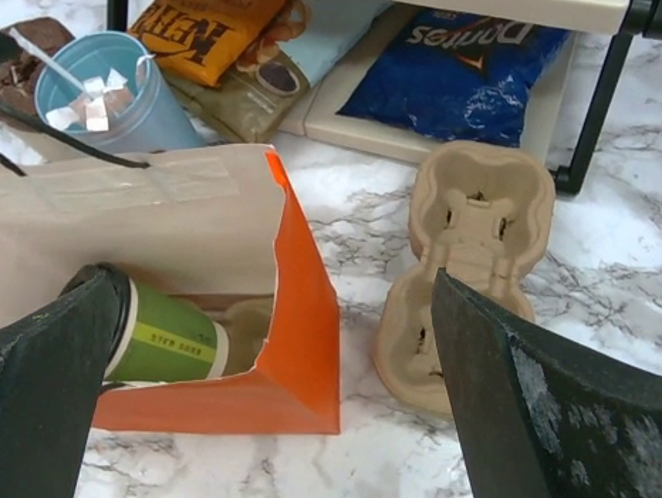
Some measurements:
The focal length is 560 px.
[INFO] required lateral move for the light blue cup: left
[INFO] the blue packet lateral side: right
